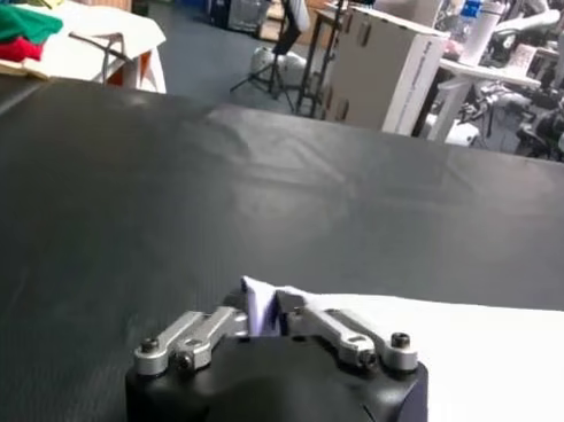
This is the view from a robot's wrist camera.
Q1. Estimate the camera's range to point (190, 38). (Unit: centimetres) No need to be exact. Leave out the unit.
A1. 457

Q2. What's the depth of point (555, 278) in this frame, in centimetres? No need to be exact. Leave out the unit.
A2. 34

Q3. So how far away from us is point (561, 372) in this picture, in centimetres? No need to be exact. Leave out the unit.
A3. 23

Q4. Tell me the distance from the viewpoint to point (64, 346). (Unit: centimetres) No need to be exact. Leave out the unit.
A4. 18

